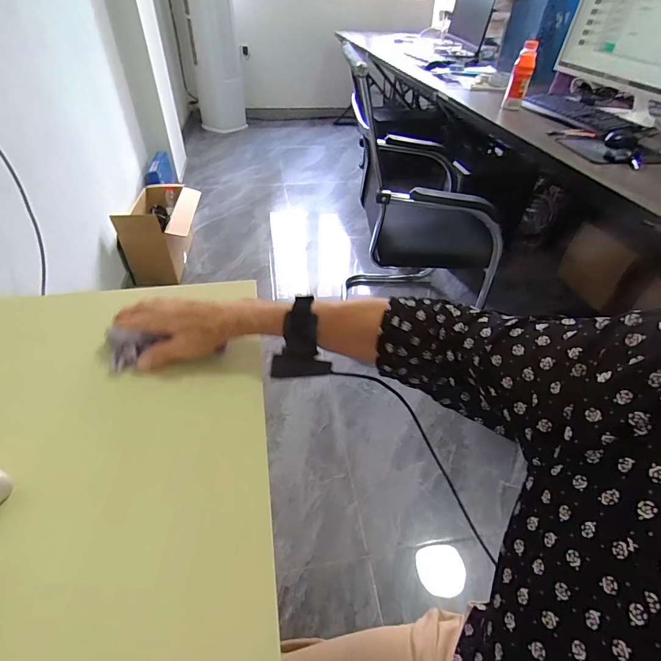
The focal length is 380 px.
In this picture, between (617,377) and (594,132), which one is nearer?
(617,377)

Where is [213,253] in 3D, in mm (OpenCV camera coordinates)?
(-629, -410, 2051)

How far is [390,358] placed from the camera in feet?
1.337

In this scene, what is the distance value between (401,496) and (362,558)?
20.1cm

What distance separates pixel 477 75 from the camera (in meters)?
1.666

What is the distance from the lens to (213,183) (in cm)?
264.7

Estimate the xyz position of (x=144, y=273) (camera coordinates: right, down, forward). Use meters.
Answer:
(-0.901, -0.277, 1.858)

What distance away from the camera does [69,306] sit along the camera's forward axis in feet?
1.658

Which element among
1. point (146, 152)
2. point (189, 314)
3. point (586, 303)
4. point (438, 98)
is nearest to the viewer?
point (189, 314)

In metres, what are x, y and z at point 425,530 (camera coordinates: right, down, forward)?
(0.256, 0.541, 1.035)

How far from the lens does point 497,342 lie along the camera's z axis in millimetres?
318

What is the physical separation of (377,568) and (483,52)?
2.694m

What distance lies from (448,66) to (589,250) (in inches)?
44.81

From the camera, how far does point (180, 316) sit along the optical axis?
42.5 centimetres

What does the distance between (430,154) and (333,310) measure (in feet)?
4.199

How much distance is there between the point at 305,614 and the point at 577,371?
95.1cm

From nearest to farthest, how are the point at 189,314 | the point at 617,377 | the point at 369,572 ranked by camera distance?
the point at 617,377
the point at 189,314
the point at 369,572

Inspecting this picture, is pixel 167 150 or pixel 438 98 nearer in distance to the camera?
pixel 438 98

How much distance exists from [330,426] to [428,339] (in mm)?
904

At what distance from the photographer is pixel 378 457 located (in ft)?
3.859

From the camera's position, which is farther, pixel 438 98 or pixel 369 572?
pixel 438 98

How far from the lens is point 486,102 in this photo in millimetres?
1627

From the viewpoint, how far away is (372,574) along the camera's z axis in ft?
3.139
